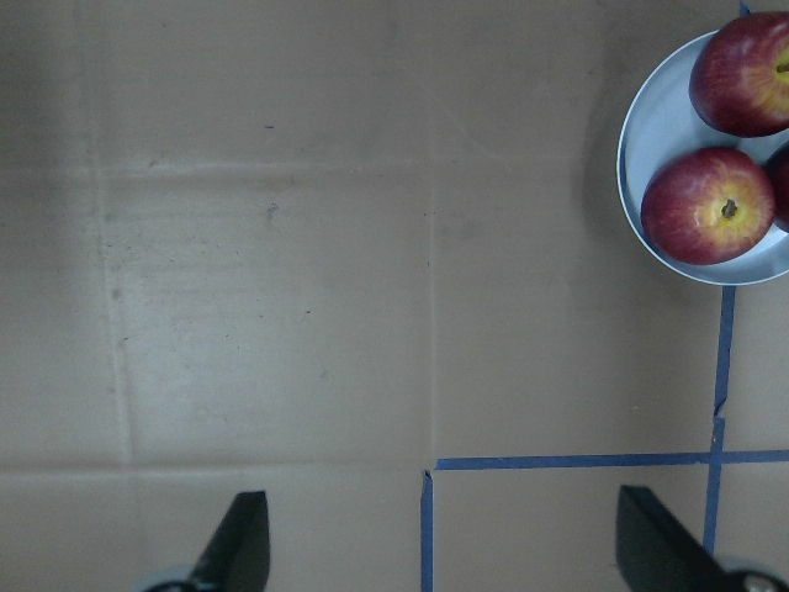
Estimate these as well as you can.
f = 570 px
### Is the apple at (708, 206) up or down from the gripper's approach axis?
up

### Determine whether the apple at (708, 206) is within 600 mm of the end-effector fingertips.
yes

